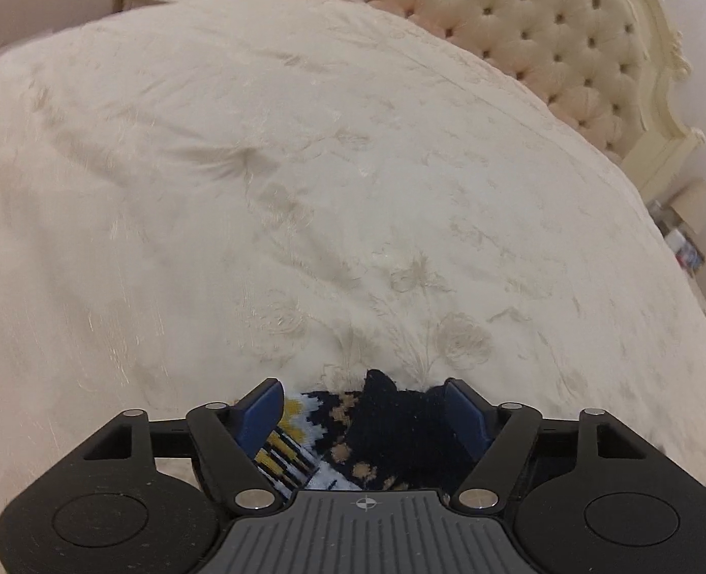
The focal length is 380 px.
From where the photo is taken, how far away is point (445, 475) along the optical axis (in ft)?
0.768

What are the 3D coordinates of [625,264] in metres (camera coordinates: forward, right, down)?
(0.691, 0.603, -0.058)

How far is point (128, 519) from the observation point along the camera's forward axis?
0.160ft

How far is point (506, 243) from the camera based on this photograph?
0.483m

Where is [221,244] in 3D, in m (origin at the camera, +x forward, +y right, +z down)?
(0.285, -0.102, -0.034)

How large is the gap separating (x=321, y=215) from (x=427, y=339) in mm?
147

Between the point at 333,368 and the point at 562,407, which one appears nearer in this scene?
the point at 333,368

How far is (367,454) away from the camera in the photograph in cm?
22.4

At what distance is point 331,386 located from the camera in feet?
0.826

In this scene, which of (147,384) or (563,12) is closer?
(147,384)

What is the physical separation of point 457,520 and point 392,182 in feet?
1.421

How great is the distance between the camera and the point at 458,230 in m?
0.449

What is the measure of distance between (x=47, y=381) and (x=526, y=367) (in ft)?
1.309

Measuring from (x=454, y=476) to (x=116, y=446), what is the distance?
8.81 inches

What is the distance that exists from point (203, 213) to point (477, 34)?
4.299 ft

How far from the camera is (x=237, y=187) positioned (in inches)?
12.91

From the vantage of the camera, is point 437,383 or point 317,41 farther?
point 317,41

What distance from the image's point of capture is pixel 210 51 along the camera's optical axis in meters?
0.479

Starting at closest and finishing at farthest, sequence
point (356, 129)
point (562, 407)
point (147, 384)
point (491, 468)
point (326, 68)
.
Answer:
point (491, 468), point (147, 384), point (562, 407), point (356, 129), point (326, 68)

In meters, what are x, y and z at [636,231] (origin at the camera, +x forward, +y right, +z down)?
(0.894, 0.835, -0.177)

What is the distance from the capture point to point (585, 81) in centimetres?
109.9

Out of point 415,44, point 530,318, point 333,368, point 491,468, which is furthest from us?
point 415,44

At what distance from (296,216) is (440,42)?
3.256 feet
